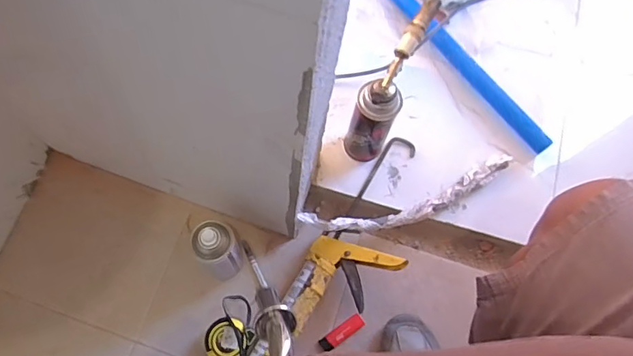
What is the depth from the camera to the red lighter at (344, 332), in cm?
75.7
